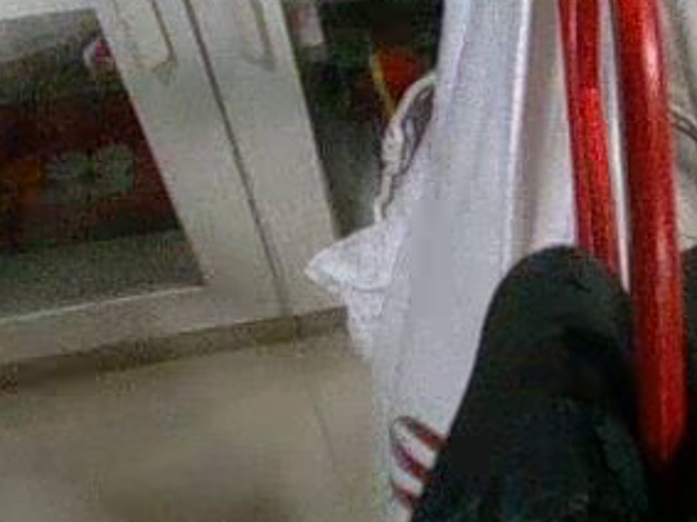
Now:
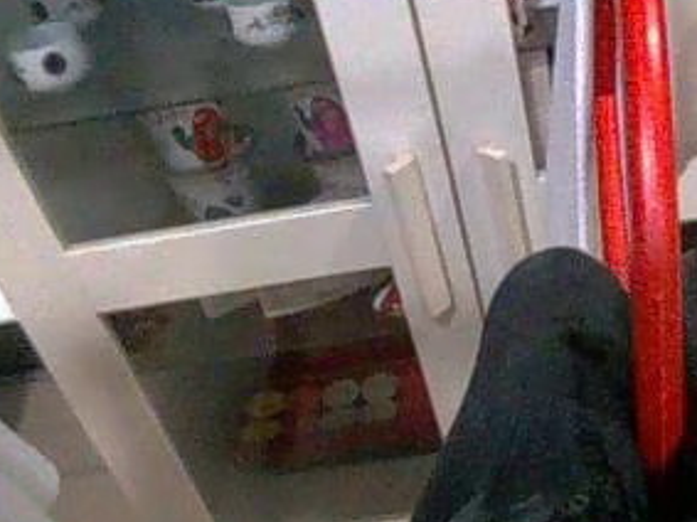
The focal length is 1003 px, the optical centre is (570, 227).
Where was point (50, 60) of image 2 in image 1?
out of view
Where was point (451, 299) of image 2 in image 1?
[169, 50]
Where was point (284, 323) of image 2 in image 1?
out of view
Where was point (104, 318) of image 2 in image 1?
out of view
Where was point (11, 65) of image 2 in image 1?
out of view
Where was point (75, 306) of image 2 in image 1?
out of view
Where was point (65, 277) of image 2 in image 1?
out of view
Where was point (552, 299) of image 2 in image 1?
on the gripper
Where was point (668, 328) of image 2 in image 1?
on the gripper
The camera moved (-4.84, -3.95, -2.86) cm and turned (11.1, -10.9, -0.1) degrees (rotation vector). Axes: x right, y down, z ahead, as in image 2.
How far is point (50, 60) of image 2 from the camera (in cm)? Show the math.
In image 1: out of view, so can't triangulate
Depth ≈ 75.1 cm
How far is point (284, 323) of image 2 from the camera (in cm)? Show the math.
In image 1: out of view, so can't triangulate
Depth ≈ 84.5 cm
